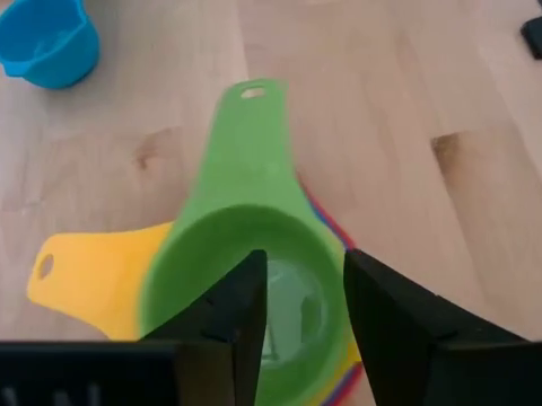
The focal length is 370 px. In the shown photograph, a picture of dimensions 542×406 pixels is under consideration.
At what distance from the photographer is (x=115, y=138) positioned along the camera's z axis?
0.23m

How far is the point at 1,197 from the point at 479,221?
27.6 cm

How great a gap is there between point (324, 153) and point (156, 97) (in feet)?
0.39

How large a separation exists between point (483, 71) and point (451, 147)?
5.4 centimetres

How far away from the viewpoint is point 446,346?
55 millimetres

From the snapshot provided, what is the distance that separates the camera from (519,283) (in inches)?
6.36

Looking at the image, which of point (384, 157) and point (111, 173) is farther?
point (111, 173)

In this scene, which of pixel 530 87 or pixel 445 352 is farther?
pixel 530 87

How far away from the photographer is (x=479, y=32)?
0.21 m

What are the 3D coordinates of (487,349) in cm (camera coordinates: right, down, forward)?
(2.7, 1.8, 4.5)

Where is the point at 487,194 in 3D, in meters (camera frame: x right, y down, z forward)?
(0.107, -0.004, 0.179)

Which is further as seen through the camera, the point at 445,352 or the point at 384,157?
the point at 384,157

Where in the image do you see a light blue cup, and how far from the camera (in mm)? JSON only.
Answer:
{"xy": [43, 42], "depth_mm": 264}

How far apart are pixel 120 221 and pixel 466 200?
186 millimetres

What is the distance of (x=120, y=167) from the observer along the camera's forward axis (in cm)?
22.3

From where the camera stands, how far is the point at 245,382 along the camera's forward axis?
0.07 meters

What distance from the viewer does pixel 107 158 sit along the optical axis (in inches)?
8.94

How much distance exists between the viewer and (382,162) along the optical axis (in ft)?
0.64
